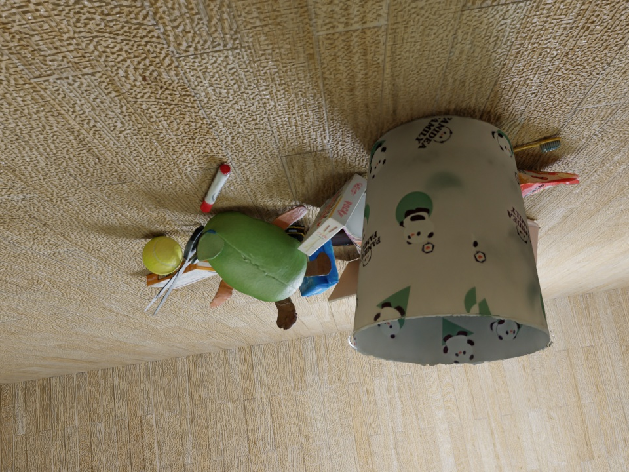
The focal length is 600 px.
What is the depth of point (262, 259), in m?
0.931
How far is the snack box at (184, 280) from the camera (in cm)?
123.8
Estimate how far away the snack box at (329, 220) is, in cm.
90.7
